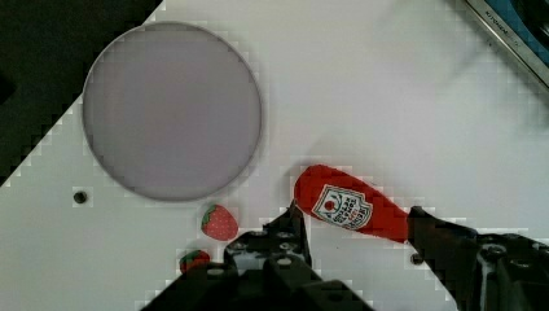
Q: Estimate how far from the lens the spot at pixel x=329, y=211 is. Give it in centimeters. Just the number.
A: 52.2
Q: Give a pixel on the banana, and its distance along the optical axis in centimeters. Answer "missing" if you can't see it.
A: missing
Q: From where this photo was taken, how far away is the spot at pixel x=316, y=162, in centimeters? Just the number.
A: 53.4
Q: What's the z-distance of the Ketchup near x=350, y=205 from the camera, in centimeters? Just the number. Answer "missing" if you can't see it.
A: 52.2
